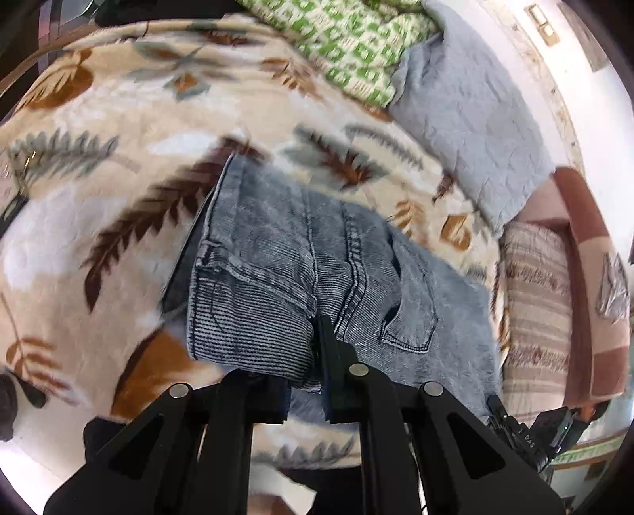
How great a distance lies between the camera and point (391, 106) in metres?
0.433

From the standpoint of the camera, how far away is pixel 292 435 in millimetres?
181

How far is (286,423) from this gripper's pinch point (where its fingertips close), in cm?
12.1

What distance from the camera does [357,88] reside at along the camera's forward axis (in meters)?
0.377

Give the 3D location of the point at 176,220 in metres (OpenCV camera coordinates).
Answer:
(-0.103, -0.032, 0.175)

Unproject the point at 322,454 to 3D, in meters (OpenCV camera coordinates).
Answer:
(0.018, 0.203, 0.194)

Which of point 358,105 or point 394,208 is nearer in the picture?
point 394,208

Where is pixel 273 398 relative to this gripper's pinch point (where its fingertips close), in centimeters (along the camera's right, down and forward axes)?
(-1.1, 1.2, -5.8)

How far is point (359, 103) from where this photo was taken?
1.354 ft

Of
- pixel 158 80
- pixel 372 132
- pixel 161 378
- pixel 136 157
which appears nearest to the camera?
pixel 161 378

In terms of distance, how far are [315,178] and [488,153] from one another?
1.715 feet

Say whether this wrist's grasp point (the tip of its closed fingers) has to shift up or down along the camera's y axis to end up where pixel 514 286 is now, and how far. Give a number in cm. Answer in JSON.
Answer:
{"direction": "down", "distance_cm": 4.6}

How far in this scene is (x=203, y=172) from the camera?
200 mm

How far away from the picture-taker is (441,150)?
473 mm

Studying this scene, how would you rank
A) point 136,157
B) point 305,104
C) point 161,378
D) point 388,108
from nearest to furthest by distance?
point 161,378
point 136,157
point 305,104
point 388,108

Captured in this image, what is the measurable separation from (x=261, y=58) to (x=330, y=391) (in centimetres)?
42.9

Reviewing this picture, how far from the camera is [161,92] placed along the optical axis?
7.55 inches

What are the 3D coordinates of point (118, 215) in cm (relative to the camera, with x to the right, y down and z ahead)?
(-14.7, -3.5, 14.9)

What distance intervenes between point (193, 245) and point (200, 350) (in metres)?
0.111

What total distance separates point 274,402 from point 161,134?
24.2 centimetres

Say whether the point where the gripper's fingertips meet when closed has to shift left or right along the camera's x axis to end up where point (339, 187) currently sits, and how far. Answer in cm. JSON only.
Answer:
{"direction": "right", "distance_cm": 4.2}

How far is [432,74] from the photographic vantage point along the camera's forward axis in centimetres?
33.8

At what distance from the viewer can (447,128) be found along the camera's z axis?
42.4cm

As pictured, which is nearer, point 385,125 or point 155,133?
point 155,133

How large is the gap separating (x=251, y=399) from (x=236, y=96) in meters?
0.313

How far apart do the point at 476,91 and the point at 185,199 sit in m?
0.616

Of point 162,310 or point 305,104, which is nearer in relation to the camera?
point 162,310
